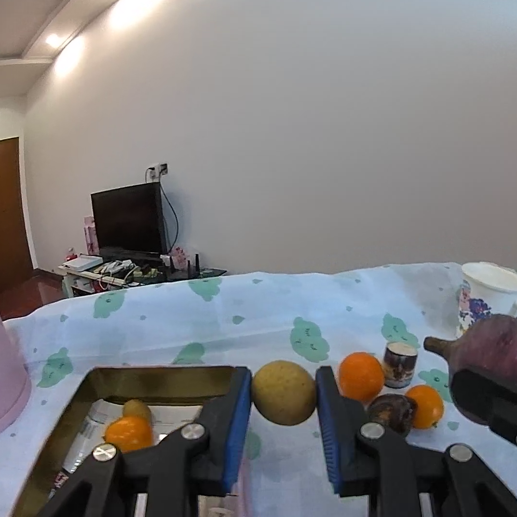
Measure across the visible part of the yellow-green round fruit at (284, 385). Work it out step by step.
Physical size ≈ 2.5 cm
Edges: (284, 360), (284, 425)
Size in pixels = 425 − 360 = 65 px
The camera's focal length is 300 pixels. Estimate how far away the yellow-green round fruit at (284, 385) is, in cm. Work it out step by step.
Depth = focal length × physical size / size in pixels = 300 × 2.5 / 65 = 11.5 cm
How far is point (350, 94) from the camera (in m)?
1.048
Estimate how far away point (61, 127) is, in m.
1.879
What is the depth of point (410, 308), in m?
0.389
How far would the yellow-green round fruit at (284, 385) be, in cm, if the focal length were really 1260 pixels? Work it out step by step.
Depth = focal length × physical size / size in pixels = 1260 × 2.5 / 65 = 48.5 cm
